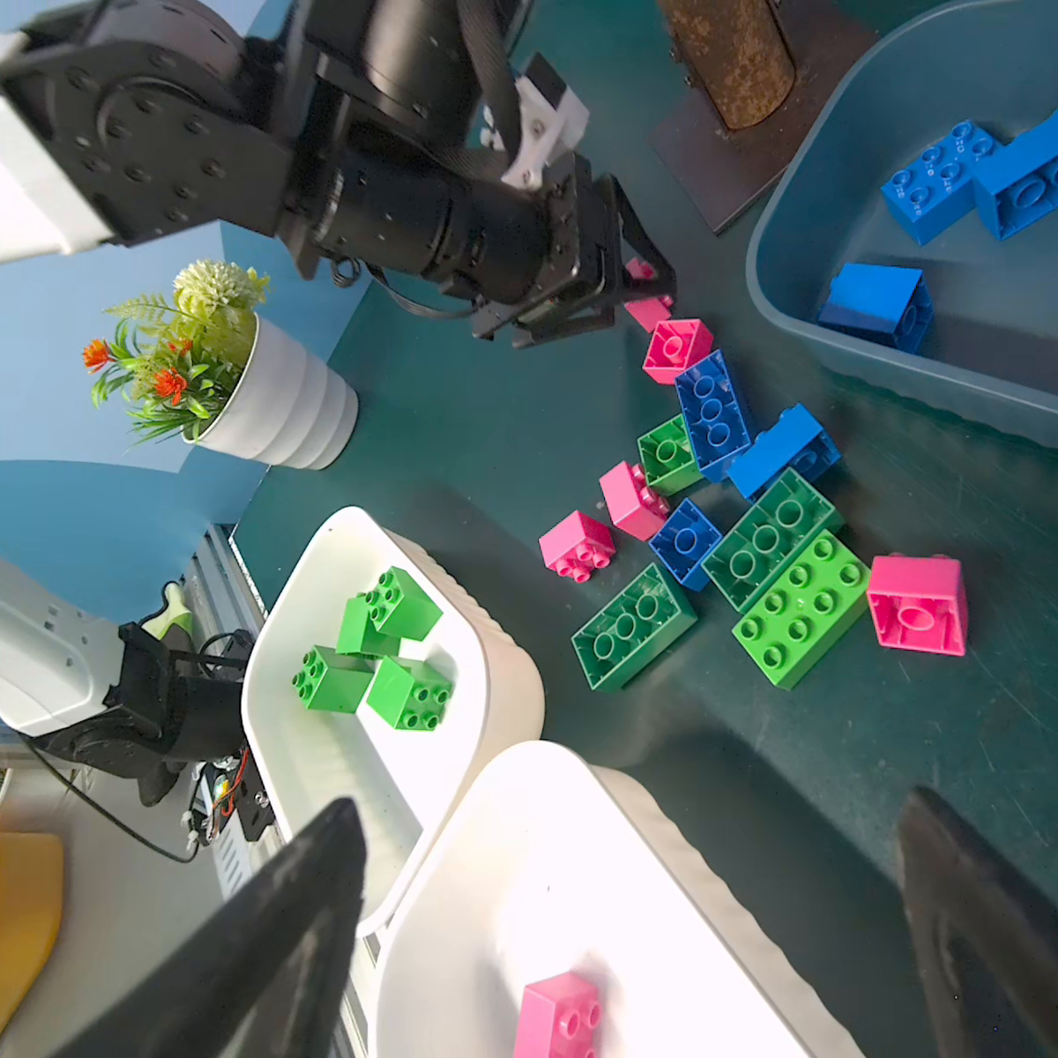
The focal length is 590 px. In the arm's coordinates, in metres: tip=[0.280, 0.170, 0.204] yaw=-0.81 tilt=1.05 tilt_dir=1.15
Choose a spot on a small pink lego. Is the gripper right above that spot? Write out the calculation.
Small pink lego: at (915, 592)
Going straight down, the gripper lands at: (878, 810)
Gap right in the image ≈ 0.034 m
Gap up in the image ≈ 0.069 m
Image right, in the arm's axes = (cos(yaw), sin(yaw)) = (cos(-0.81), sin(-0.81)) = (0.689, -0.724)
Image up, in the arm's axes = (-sin(yaw), cos(yaw)) = (0.724, 0.689)
Move = gap right × image right + gap up × image up = 0.034 × (0.689, -0.724) + 0.069 × (0.724, 0.689) = (0.073, 0.023) m
New position = tip + move = (0.280, 0.170) + (0.073, 0.023) = (0.353, 0.193) m
Distance to move = √(0.073² + 0.023²) = 0.077 m
Lined up (within 0.02 m)? 0.077 ≥ 0.02, so no
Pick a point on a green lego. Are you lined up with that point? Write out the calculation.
Green lego: at (792, 512)
Going straight down, the gripper lands at: (878, 810)
Gap right in the image ≈ -0.013 m
Gap up in the image ≈ 0.120 m
Image right, in the arm's axes = (cos(yaw), sin(yaw)) = (cos(-0.81), sin(-0.81)) = (0.689, -0.724)
Image up, in the arm's axes = (-sin(yaw), cos(yaw)) = (0.724, 0.689)
Move = gap right × image right + gap up × image up = -0.013 × (0.689, -0.724) + 0.120 × (0.724, 0.689) = (0.078, 0.092) m
New position = tip + move = (0.280, 0.170) + (0.078, 0.092) = (0.358, 0.262) m
Distance to move = √(0.078² + 0.092²) = 0.121 m
Lined up (within 0.02 m)? 0.121 ≥ 0.02, so no
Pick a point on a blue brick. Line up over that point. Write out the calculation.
Blue brick: at (1056, 160)
Going straight down, the gripper lands at: (878, 810)
Gap right in the image ≈ 0.127 m
Gap up in the image ≈ 0.239 m
Image right, in the arm's axes = (cos(yaw), sin(yaw)) = (cos(-0.81), sin(-0.81)) = (0.689, -0.724)
Image up, in the arm's axes = (-sin(yaw), cos(yaw)) = (0.724, 0.689)
Move = gap right × image right + gap up × image up = 0.127 × (0.689, -0.724) + 0.239 × (0.724, 0.689) = (0.261, 0.073) m
New position = tip + move = (0.280, 0.170) + (0.261, 0.073) = (0.541, 0.243) m
Distance to move = √(0.261² + 0.073²) = 0.271 m
Lined up before the move (within 0.02 m)? 0.271 ≥ 0.02, so no
